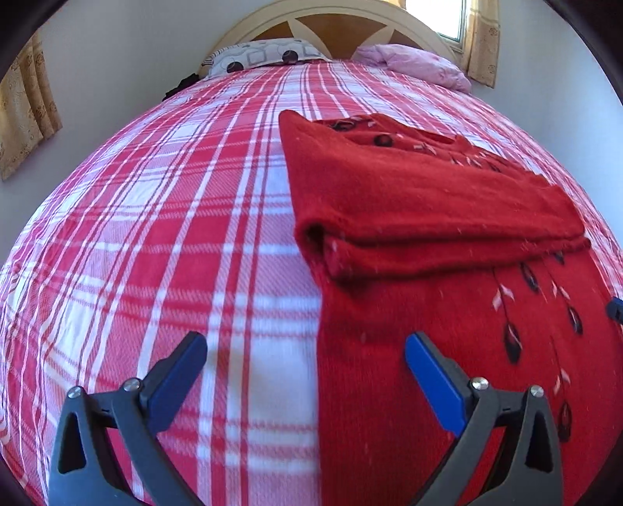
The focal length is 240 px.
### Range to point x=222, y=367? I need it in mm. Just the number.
105

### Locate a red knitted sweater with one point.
x=428, y=202

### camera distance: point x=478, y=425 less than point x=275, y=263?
yep

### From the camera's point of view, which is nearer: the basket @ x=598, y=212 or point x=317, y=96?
can't see any basket

